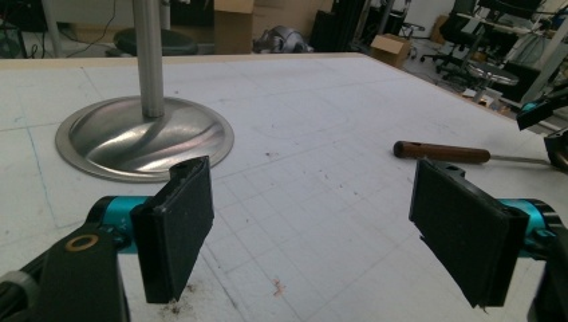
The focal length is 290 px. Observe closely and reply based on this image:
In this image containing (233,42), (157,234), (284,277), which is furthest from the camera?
(233,42)

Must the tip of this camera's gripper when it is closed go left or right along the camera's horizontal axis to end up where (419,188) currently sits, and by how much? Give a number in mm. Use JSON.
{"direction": "right", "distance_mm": 36}

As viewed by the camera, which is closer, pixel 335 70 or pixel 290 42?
pixel 335 70

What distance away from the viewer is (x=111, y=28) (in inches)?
84.97

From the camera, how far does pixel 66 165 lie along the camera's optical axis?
218 millimetres

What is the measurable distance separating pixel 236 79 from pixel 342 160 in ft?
0.699

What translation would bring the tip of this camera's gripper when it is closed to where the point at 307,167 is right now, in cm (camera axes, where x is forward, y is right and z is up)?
(16.6, 1.3, 0.2)

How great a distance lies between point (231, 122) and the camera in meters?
0.319

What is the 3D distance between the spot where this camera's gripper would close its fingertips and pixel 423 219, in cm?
4.2

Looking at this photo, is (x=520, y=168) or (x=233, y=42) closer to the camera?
(x=520, y=168)

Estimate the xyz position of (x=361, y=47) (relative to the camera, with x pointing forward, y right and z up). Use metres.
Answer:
(3.403, 0.901, 1.329)

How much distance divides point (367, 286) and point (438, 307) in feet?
0.151

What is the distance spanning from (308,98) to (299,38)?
2.333 metres

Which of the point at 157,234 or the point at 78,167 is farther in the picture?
the point at 78,167

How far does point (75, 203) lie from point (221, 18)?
2.215 m

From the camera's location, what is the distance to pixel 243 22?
213.9 cm

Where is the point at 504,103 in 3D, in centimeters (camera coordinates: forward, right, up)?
(283.3, 216.3, 56.0)

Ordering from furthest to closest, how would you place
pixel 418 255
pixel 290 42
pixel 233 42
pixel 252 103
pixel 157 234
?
pixel 290 42, pixel 233 42, pixel 252 103, pixel 418 255, pixel 157 234

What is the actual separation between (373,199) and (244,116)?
0.560 feet

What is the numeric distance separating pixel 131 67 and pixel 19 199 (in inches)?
9.83

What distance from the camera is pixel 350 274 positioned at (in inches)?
7.47

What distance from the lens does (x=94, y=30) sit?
6.953ft

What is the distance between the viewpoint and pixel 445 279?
201mm

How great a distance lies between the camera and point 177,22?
2.434 meters

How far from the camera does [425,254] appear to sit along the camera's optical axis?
8.58 inches

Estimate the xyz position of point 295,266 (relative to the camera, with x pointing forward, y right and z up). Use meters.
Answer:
(0.187, 0.007, -0.068)

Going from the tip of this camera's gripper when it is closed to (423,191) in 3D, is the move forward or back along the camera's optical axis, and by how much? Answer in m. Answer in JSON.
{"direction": "back", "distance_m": 0.018}
